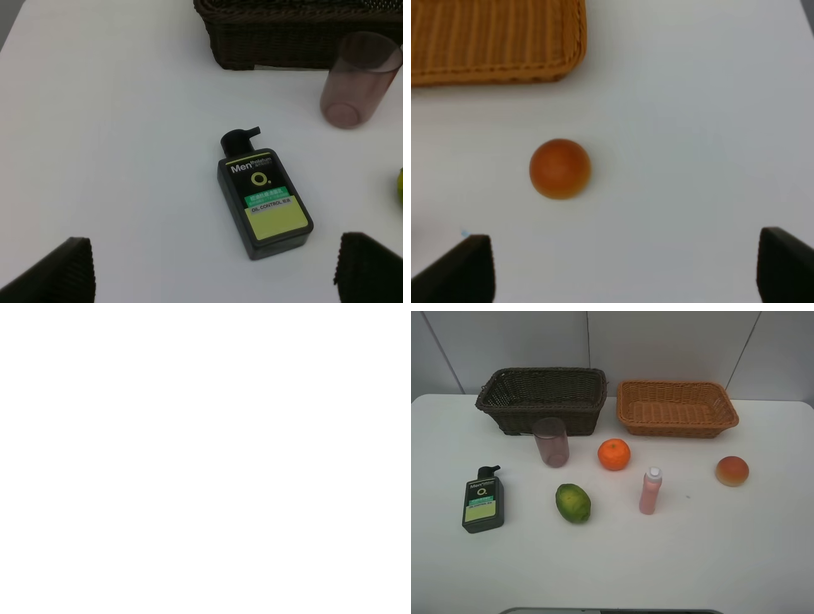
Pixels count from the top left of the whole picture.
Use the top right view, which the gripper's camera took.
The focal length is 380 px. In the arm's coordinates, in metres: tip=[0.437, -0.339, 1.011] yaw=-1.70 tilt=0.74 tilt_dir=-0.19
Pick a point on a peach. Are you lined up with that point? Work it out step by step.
Peach: pixel (560, 168)
Going straight down, the gripper lands at: (602, 279)
Gap right in the image: about -0.043 m
Gap up in the image: about 0.105 m
Image right, in the arm's axes = (cos(yaw), sin(yaw)) = (cos(-1.70), sin(-1.70)) = (-0.129, -0.992)
Image up, in the arm's axes = (-sin(yaw), cos(yaw)) = (0.992, -0.129)
Move = gap right * image right + gap up * image up = -0.043 * (-0.129, -0.992) + 0.105 * (0.992, -0.129) = (0.110, 0.029) m
Goal = tip + move = (0.437, -0.339) + (0.110, 0.029) = (0.547, -0.310) m
Distance to move = sqrt(0.110^2 + 0.029^2) = 0.114 m
Lined up (within 0.02 m)? 0.114 >= 0.02, so no
